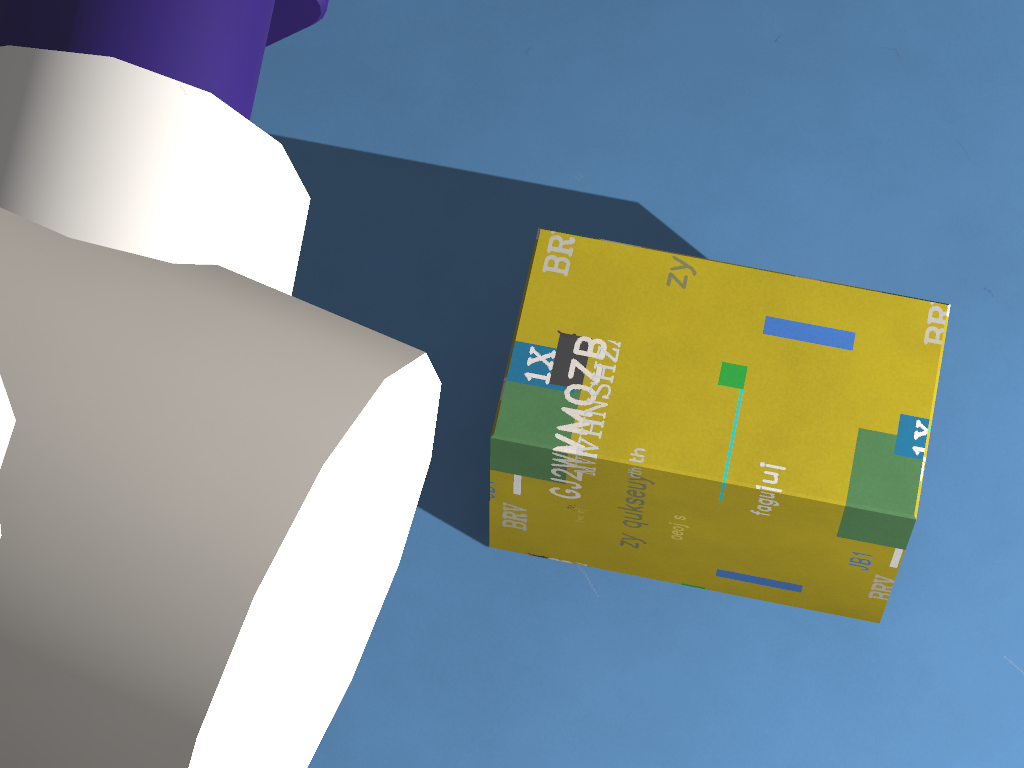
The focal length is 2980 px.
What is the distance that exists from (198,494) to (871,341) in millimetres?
387

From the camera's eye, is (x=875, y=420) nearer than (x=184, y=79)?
No

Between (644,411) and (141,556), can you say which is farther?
(644,411)

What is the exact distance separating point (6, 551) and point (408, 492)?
0.098 m

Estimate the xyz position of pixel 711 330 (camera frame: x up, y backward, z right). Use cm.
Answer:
(1.5, -82.5, 5.5)

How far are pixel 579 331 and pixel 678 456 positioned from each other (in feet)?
0.151

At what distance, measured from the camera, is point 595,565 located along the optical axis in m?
0.880

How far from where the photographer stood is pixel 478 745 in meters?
0.859

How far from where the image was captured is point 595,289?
32.67 inches

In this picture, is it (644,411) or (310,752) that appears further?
(644,411)

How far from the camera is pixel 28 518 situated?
0.467 m

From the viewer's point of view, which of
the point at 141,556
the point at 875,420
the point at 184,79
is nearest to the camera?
the point at 141,556

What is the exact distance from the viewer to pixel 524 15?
37.91 inches

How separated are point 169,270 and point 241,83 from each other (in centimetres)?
6.4

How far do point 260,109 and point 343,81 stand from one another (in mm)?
28

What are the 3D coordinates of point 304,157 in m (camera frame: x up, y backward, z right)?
(0.071, -0.940, -0.065)

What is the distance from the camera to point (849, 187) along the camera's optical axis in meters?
0.938

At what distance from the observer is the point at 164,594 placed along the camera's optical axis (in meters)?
0.463

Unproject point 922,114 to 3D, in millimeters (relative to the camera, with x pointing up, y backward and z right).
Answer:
(86, -949, 131)

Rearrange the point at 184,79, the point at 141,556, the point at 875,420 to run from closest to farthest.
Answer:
1. the point at 141,556
2. the point at 184,79
3. the point at 875,420

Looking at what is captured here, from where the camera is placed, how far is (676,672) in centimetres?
86.9

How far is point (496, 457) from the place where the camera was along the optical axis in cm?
82.3

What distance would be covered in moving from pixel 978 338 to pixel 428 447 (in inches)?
15.87
